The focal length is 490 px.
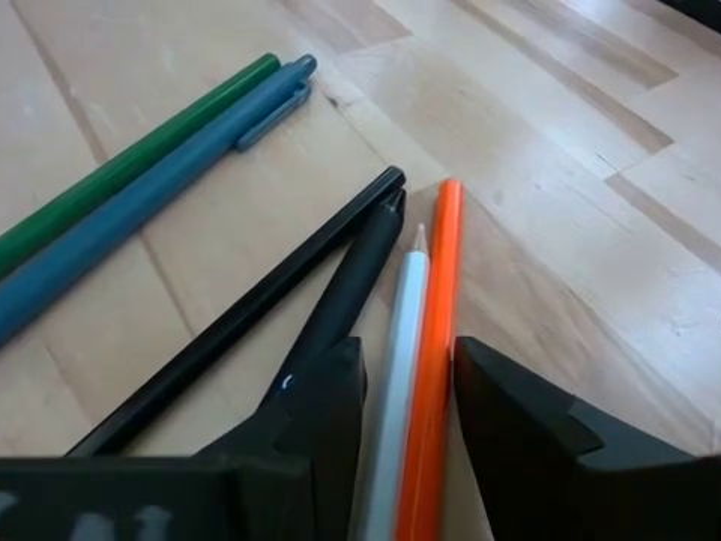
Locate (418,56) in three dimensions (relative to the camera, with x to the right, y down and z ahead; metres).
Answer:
(0.018, -0.066, 0.151)

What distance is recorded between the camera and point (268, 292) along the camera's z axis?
9.3 centimetres

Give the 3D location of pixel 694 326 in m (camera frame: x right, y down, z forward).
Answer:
(0.073, 0.012, 0.105)

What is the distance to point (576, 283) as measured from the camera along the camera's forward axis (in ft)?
0.351

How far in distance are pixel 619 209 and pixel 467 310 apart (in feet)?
0.184

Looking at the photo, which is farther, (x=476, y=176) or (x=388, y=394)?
(x=476, y=176)

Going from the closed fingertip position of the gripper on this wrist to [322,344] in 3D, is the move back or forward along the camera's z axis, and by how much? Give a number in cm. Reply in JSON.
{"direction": "back", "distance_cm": 1.7}

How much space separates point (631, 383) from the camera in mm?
95

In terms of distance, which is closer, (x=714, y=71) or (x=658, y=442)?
(x=658, y=442)

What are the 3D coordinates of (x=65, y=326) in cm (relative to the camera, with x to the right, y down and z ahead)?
(-5.3, 1.0, 8.7)

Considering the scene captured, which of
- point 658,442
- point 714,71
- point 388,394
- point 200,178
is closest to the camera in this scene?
point 658,442

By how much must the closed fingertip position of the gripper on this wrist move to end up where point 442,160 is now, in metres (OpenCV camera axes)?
(0.011, -0.049, 0.017)

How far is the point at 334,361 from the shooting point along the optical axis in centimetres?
9.0

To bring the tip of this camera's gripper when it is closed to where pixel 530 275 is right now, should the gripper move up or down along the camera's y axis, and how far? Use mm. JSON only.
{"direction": "up", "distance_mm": 19}

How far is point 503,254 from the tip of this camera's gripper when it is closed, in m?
0.033

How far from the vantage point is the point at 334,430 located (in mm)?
70

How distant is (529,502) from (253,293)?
58 mm

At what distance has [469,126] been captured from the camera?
5.34 inches

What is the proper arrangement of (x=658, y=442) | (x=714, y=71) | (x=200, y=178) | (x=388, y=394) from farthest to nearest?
1. (x=714, y=71)
2. (x=200, y=178)
3. (x=388, y=394)
4. (x=658, y=442)

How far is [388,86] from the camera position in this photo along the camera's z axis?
5.52 inches

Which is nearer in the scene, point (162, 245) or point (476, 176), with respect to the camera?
point (162, 245)

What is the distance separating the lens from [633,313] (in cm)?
10.5

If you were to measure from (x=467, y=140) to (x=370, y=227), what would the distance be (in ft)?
0.142

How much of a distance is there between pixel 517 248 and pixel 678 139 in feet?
0.263

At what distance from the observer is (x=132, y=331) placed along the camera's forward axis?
88 mm

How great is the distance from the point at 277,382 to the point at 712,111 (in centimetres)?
16.6

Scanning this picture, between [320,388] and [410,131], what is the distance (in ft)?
0.260
